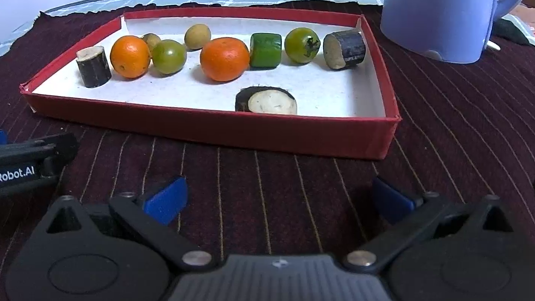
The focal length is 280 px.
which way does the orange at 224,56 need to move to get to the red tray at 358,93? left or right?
right
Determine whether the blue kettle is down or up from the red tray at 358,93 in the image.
up
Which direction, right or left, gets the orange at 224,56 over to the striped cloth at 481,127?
right
